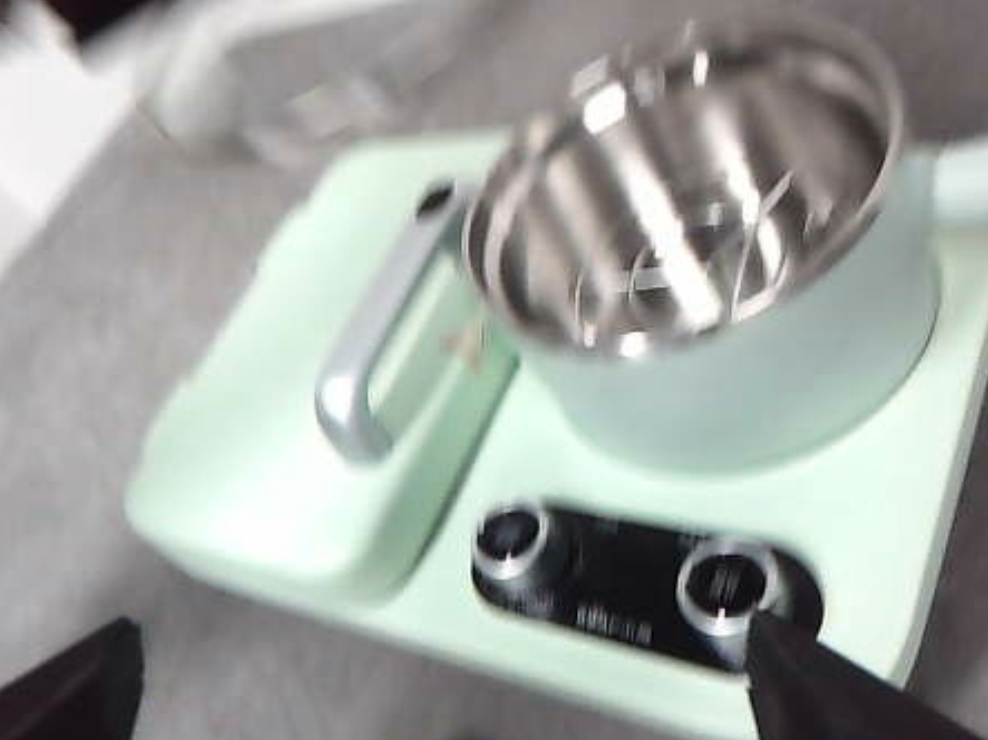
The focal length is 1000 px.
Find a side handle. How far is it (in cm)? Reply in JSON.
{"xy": [349, 422], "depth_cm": 40.2}
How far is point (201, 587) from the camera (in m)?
0.55
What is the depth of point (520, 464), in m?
0.42
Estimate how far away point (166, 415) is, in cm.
51.0
